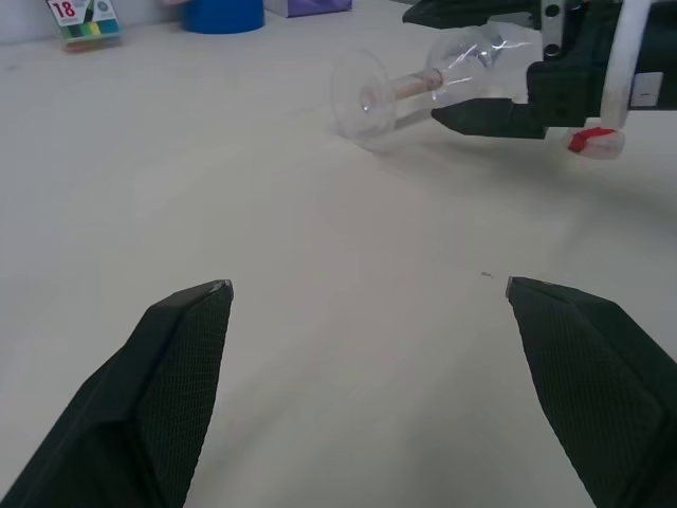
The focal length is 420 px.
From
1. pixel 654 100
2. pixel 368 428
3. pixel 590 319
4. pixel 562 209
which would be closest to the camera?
pixel 590 319

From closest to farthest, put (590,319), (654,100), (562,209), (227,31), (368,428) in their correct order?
(590,319)
(368,428)
(654,100)
(562,209)
(227,31)

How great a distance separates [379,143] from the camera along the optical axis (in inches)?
11.91

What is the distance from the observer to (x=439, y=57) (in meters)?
0.321

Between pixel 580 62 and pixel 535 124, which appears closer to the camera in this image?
pixel 580 62

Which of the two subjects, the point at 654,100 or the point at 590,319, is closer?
the point at 590,319

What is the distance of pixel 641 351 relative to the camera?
0.064 metres

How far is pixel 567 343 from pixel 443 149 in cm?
23.8

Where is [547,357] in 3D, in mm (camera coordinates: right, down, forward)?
(43, 21, 85)

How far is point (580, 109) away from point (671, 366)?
0.590 feet

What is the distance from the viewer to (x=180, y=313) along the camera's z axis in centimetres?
7.6

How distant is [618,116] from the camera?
0.624ft

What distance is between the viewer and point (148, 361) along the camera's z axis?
65 mm

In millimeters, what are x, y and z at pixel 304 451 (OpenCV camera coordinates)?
(-11, 61, 131)

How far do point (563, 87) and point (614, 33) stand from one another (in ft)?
0.091

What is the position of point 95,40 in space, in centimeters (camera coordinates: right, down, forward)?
(-29.2, -26.0, 49.2)

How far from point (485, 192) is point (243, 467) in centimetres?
20.0

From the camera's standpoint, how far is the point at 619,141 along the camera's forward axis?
29.9 centimetres

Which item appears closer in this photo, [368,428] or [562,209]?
[368,428]

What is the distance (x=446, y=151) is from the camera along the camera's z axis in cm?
29.2

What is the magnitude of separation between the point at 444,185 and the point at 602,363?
201 millimetres

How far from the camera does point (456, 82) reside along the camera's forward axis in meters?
0.321
